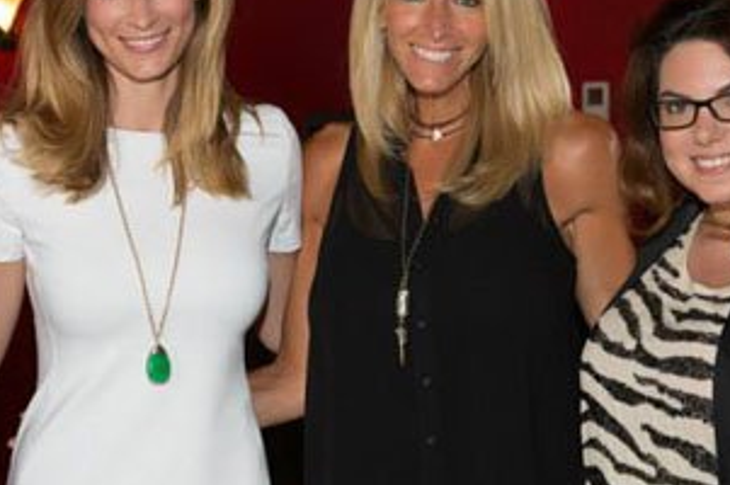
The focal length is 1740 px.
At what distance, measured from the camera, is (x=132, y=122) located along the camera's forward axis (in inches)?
101

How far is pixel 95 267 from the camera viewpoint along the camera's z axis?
2417mm

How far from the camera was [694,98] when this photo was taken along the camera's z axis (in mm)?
2142

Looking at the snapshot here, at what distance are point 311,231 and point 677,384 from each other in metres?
0.82

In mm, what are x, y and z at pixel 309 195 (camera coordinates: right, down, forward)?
(-88, -74, 2734)

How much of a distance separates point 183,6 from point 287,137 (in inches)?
10.7

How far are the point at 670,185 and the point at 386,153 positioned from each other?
1.53 feet

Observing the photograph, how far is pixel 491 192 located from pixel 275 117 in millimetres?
380

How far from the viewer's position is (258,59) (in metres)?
7.94

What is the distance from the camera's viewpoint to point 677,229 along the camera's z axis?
89.2 inches

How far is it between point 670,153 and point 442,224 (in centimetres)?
44

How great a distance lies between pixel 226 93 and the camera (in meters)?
2.62

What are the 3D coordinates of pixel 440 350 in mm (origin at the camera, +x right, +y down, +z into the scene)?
(107, 154, 2480)

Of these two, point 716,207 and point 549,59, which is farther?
point 549,59

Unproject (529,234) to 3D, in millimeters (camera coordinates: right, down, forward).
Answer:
(234, -12, 2499)

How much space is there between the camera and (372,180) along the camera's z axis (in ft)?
8.56

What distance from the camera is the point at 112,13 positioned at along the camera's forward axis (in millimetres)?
2466

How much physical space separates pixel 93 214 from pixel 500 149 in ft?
1.95

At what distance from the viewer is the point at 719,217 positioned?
2188mm
